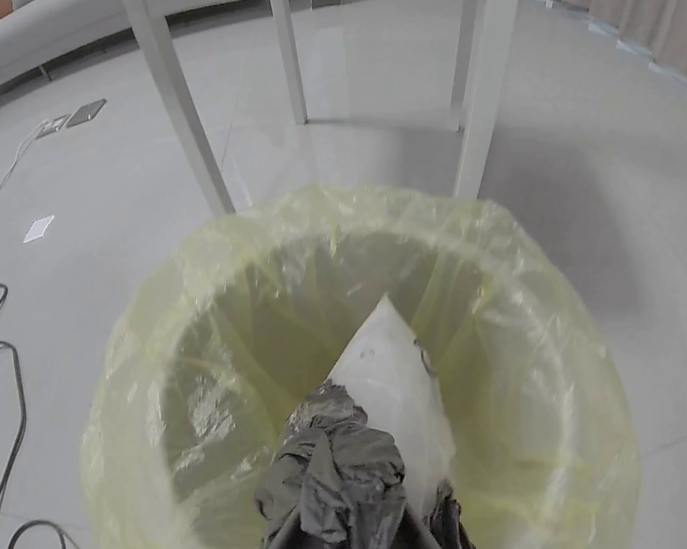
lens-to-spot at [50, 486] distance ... 34.9 cm
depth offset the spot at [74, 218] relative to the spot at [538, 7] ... -74.8 cm
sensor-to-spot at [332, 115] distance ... 78.3 cm
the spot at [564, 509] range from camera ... 12.5 cm
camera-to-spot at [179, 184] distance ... 68.3 cm
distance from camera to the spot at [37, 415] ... 41.1 cm
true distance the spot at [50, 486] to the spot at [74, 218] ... 55.4 cm
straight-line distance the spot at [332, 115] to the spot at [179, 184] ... 37.0 cm
